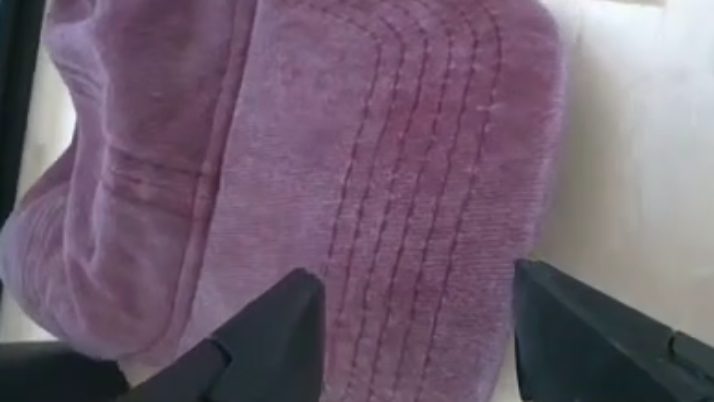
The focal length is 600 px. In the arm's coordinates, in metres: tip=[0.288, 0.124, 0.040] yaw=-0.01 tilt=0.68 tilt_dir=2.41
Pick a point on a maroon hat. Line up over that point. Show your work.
Maroon hat: pixel (297, 152)
Where the gripper would land: (464, 267)
Offset right in the image ≈ -0.038 m
Offset up in the image ≈ 0.027 m
Image right, in the arm's axes = (cos(yaw), sin(yaw)) = (cos(-0.01), sin(-0.01)) = (1.000, -0.010)
Image up, in the arm's axes = (-sin(yaw), cos(yaw)) = (0.010, 1.000)
Move = offset right × image right + offset up × image up = -0.038 × (1.000, -0.010) + 0.027 × (0.010, 1.000) = (-0.038, 0.027) m
Target = tip + move = (0.288, 0.124) + (-0.038, 0.027) = (0.250, 0.151) m
Distance to move = √((-0.038)² + 0.027²) = 0.047 m
Lined up already (within 0.02 m)? 0.047 ≥ 0.02, so no
